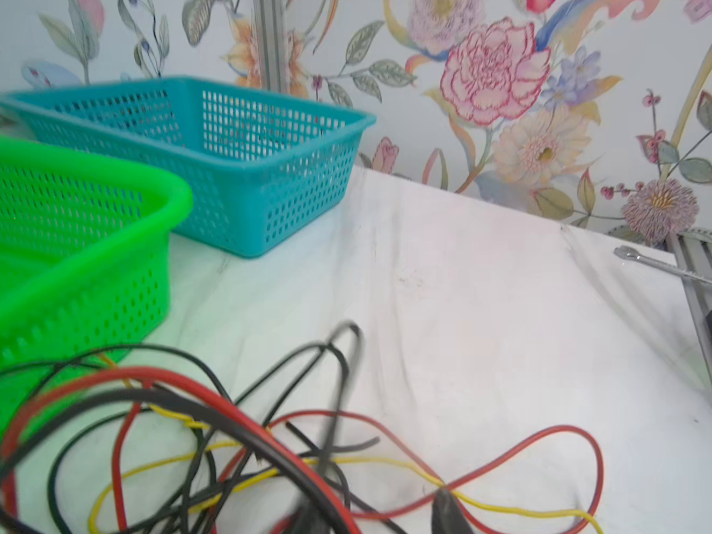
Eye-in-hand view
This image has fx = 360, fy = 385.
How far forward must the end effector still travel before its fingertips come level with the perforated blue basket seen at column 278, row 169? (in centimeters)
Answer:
28.4 cm
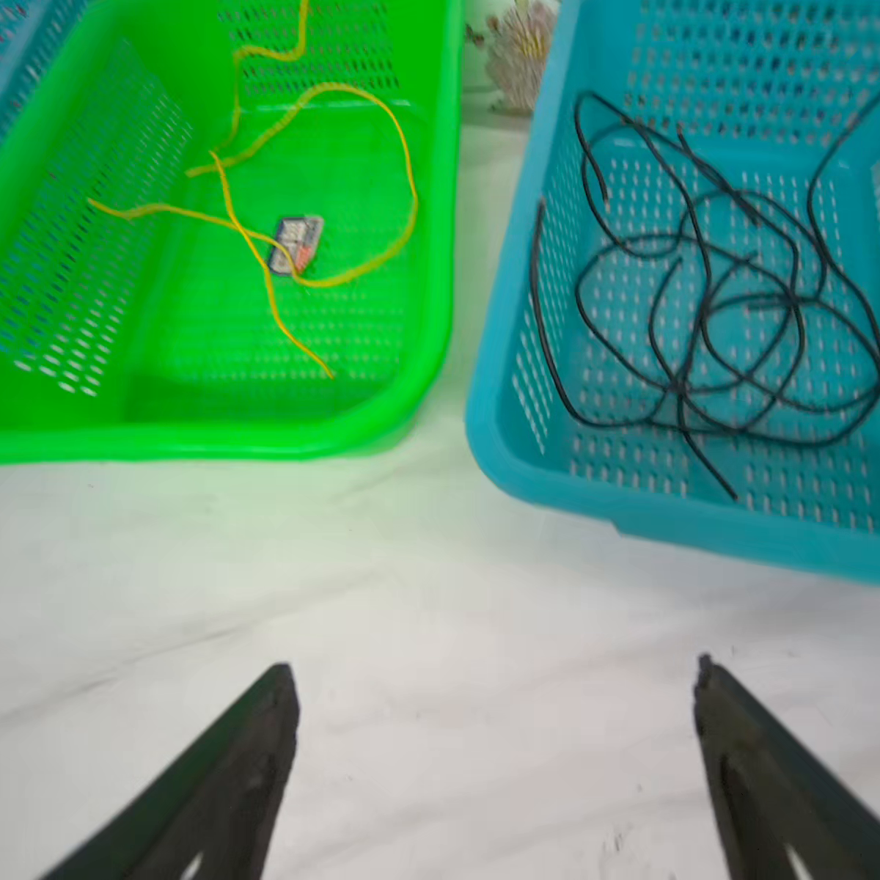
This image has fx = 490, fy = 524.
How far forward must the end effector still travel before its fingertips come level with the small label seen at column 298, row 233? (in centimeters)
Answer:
32.2 cm
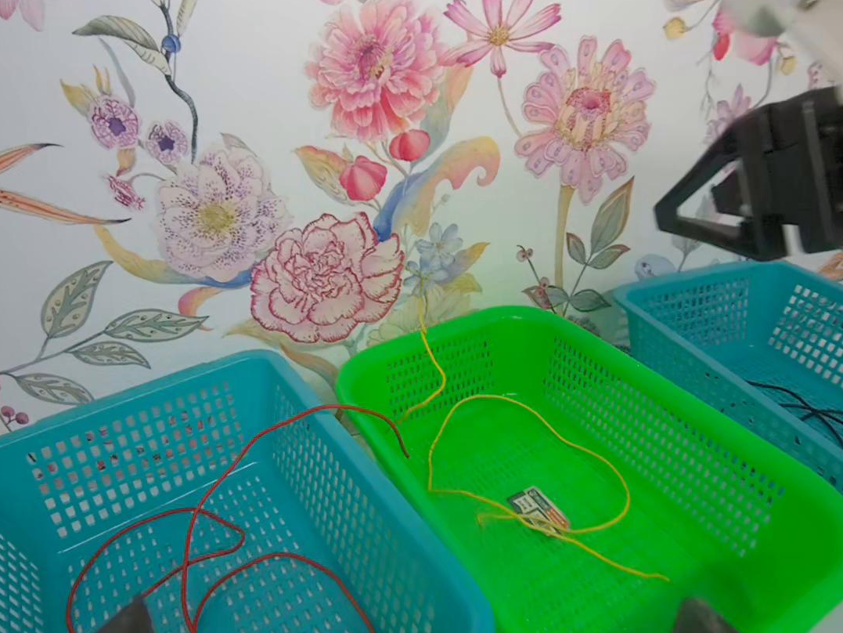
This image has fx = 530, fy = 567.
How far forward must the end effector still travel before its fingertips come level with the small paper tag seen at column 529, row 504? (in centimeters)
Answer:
29.6 cm
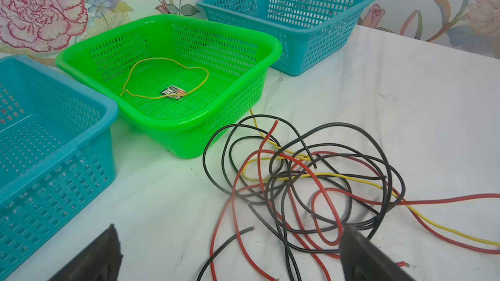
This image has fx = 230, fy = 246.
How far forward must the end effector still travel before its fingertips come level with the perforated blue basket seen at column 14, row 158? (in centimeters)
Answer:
22.8 cm
